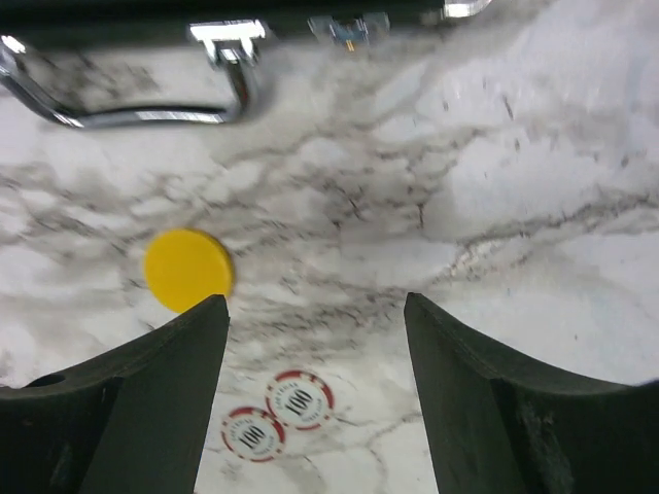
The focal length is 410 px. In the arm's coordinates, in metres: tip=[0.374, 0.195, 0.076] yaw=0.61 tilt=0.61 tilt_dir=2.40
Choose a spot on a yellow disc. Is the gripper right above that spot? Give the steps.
Yellow disc: at (188, 268)
Where the gripper would land: (338, 255)
Error right in the image ≈ -0.081 m
Error up in the image ≈ -0.008 m
Image right, in the arm's axes = (cos(yaw), sin(yaw)) = (cos(0.61), sin(0.61)) = (0.820, 0.573)
Image up, in the arm's axes = (-sin(yaw), cos(yaw)) = (-0.573, 0.820)
Move = error right * image right + error up * image up = -0.081 * (0.820, 0.573) + (-0.008) * (-0.573, 0.820) = (-0.062, -0.053) m
Goal = tip + move = (0.374, 0.195) + (-0.062, -0.053) = (0.312, 0.142) m
Distance to move = sqrt((-0.062)^2 + (-0.053)^2) = 0.082 m
Lined up (within 0.02 m)? 0.082 >= 0.02, so no
